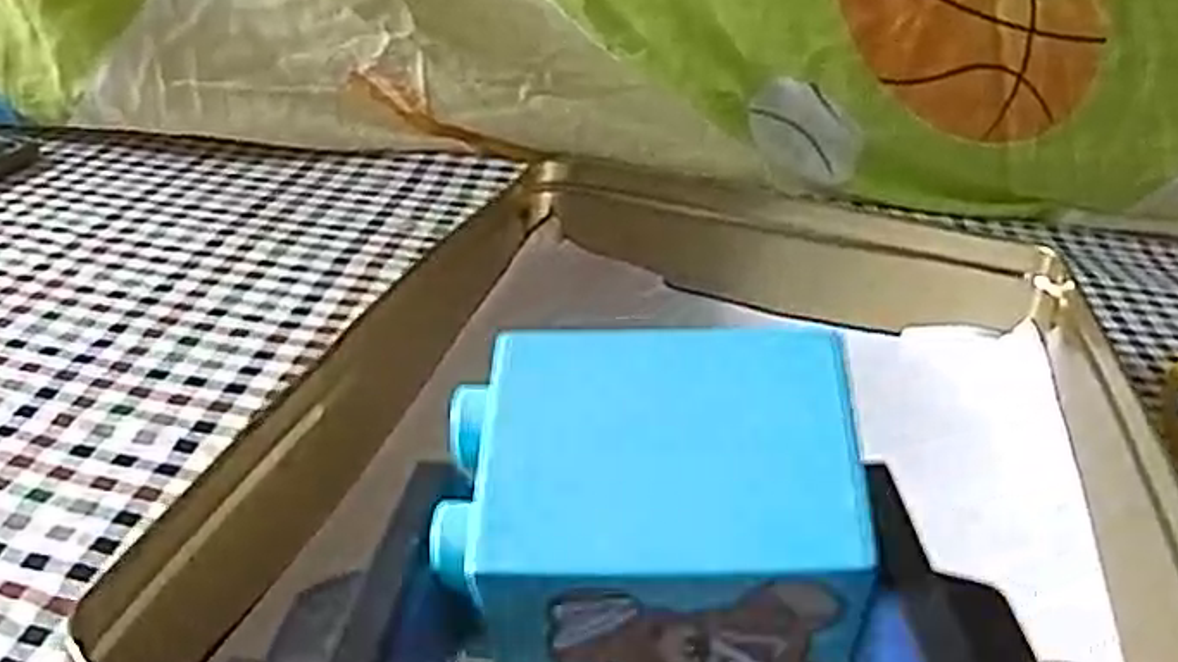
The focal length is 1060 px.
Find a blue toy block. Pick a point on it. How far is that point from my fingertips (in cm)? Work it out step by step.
Where the fingertips would meet: pixel (645, 500), depth ≈ 13.1 cm
Blue toy block: pixel (663, 528), depth ≈ 9.5 cm
Forward = object depth − fingertip depth = 9.5 − 13.1 = -3.6 cm
Right of the fingertips ≈ 0.2 cm
Down from the fingertips ≈ -0.7 cm
Distance = √(forward² + right² + down²) = √((-3.6)² + 0.2² + (-0.7)²) = 3.7 cm
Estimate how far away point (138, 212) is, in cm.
42.7
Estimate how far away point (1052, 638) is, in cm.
22.9
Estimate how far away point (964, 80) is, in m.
0.50
